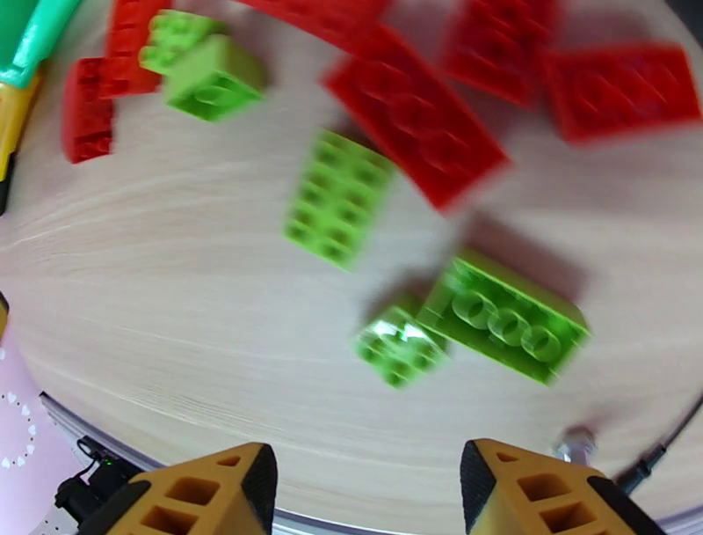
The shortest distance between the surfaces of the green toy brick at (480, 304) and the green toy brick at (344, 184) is 31mm.
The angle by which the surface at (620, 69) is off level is 10°.
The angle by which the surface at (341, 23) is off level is 5°.
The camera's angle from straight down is 29°.
